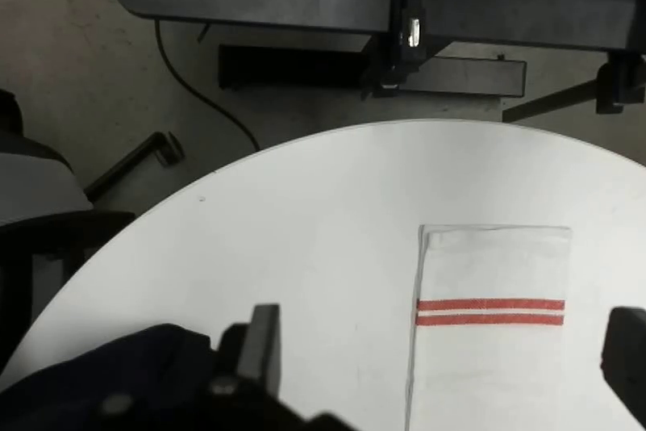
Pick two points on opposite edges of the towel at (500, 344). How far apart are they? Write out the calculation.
Real span: about 15.3 cm
Opposite edges: (412, 340), (562, 348)
Span in pixels = sqrt((562 - 412)^2 + (348 - 340)^2) = 150 px
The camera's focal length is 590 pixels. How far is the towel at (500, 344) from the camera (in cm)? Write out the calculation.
Depth = focal length * real span / span in pixels = 590 * 15.3 / 150 = 60.2 cm
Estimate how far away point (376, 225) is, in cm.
57.2
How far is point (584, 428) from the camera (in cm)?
59.9
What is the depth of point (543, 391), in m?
0.59
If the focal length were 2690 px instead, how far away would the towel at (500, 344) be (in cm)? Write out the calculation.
Depth = focal length * real span / span in pixels = 2690 * 15.3 / 150 = 274.4 cm
